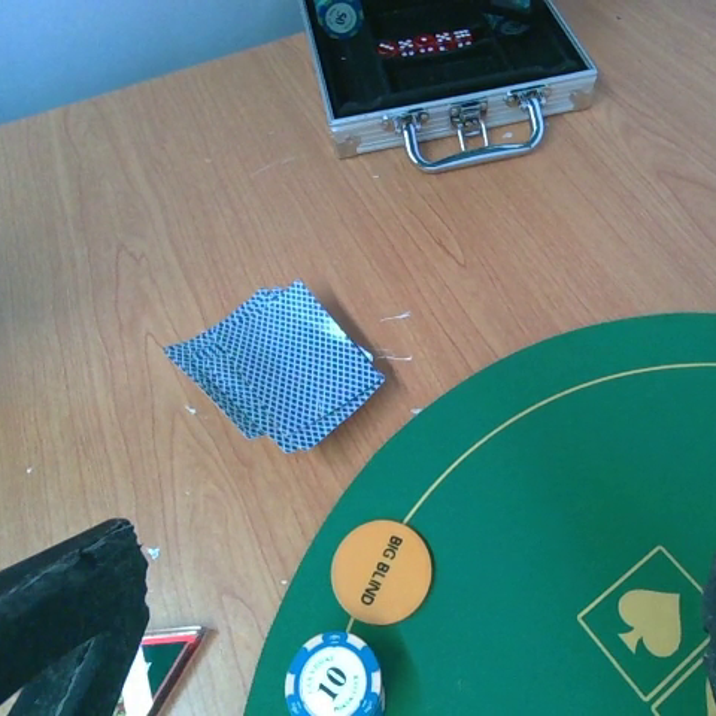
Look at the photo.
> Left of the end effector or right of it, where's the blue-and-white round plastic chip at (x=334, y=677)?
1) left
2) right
1
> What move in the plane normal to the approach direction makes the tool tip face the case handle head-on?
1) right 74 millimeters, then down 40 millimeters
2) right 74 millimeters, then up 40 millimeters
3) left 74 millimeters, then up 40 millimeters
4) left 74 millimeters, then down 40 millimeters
2
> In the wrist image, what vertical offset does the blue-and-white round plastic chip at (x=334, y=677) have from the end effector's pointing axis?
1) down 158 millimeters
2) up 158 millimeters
1
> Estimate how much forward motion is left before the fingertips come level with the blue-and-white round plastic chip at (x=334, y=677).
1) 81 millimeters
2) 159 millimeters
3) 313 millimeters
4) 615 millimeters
1
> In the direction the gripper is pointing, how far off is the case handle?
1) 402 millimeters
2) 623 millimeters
1
